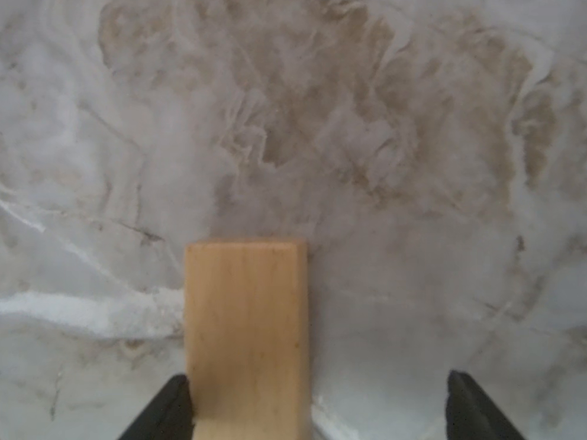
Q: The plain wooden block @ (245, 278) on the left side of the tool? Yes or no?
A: yes
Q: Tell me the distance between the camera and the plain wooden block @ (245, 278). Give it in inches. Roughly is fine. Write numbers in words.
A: four inches
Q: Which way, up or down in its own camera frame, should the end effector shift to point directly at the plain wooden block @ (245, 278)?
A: up
